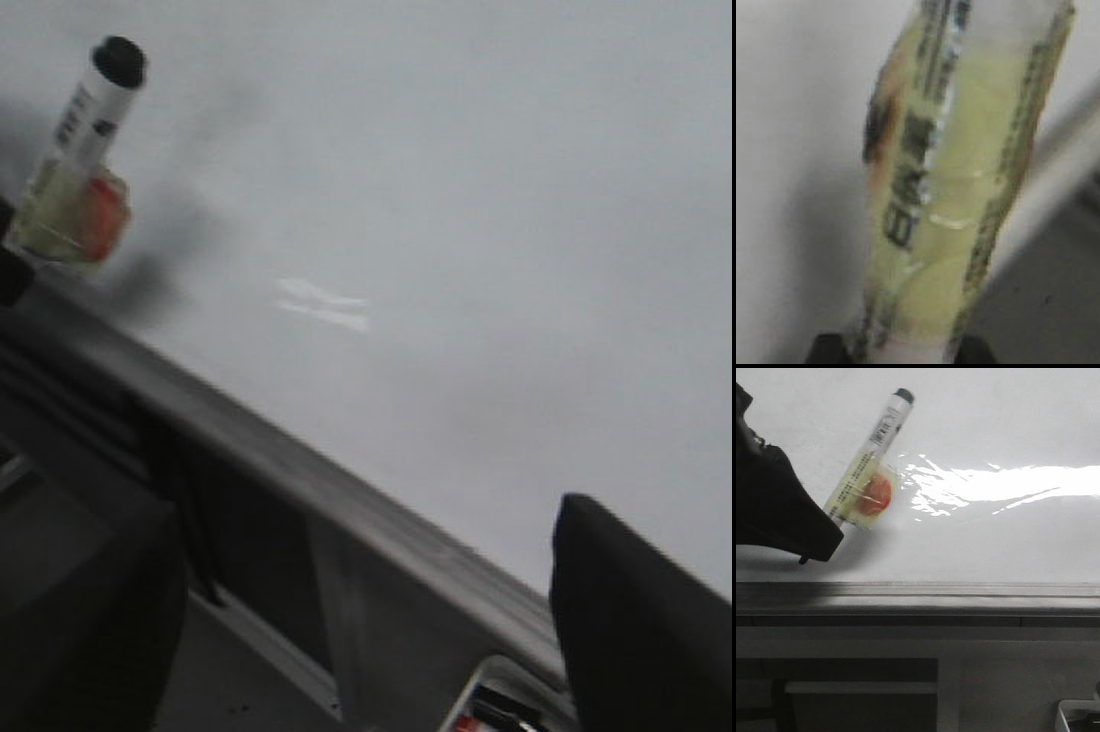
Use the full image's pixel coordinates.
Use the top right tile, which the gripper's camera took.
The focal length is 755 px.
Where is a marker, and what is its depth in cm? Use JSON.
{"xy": [962, 146], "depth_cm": 8.2}
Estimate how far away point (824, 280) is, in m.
0.149
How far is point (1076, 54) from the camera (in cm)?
19.2
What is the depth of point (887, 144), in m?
0.089
